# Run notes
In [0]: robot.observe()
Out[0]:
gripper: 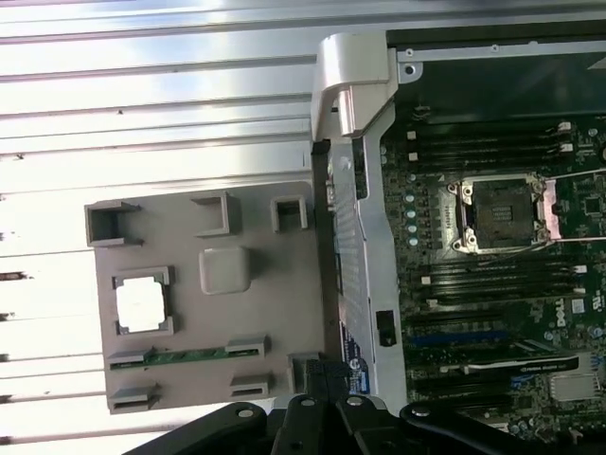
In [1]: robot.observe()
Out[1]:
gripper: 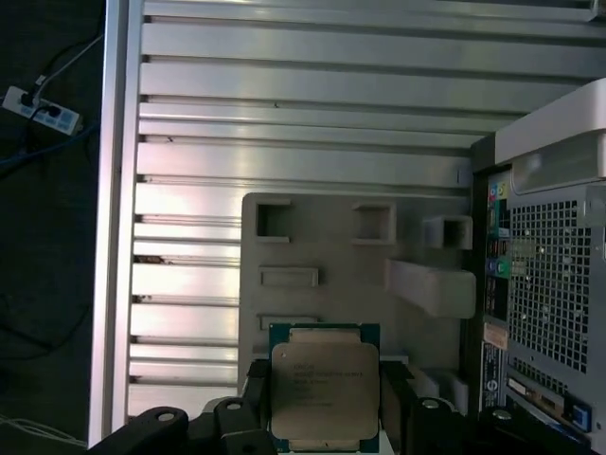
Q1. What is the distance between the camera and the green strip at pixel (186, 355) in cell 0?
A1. approx. 35.3 centimeters

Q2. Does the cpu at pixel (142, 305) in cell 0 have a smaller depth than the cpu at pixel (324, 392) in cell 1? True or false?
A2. false

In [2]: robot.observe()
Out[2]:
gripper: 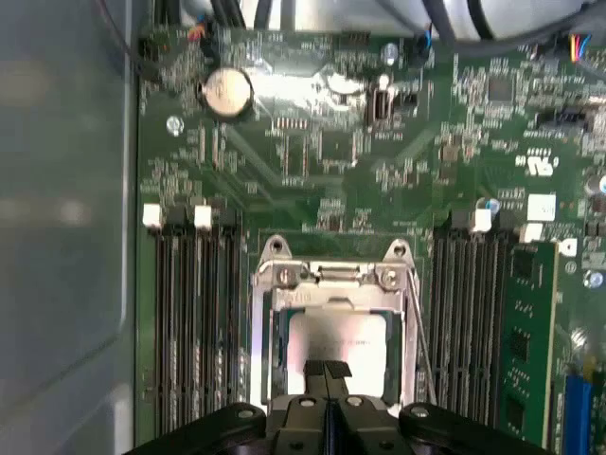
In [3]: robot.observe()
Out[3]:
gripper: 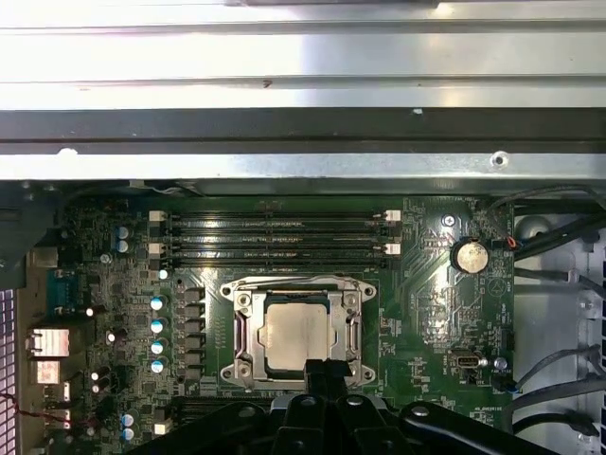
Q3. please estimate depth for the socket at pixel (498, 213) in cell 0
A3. approx. 36.2 centimeters

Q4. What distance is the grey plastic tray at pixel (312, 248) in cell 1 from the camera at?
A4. approx. 36.3 centimeters

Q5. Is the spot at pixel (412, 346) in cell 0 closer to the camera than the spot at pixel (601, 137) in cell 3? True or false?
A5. false

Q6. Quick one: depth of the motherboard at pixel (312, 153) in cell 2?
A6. approx. 17.0 centimeters

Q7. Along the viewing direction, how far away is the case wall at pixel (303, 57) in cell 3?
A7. approx. 27.7 centimeters

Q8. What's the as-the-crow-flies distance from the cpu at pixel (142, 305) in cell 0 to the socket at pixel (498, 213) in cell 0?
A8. approx. 35.0 centimeters

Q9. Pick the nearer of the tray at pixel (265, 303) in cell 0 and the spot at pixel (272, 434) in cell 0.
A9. the spot at pixel (272, 434) in cell 0

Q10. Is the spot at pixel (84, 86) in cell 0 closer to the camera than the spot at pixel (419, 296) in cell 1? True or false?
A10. false

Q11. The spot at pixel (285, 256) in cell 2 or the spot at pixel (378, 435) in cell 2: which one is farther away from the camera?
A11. the spot at pixel (285, 256) in cell 2

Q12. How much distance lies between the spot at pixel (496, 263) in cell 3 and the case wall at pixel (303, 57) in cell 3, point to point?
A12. approx. 20.1 centimeters

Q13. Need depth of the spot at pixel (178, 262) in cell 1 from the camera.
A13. approx. 36.9 centimeters

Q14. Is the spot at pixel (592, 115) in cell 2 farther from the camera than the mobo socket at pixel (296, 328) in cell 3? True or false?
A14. false

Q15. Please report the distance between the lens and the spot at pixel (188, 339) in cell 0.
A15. approx. 36.2 centimeters

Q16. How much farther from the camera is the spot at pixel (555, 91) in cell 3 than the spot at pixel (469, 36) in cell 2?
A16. 8.4 centimeters

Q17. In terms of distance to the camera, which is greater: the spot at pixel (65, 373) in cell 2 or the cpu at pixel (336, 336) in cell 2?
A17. the cpu at pixel (336, 336) in cell 2

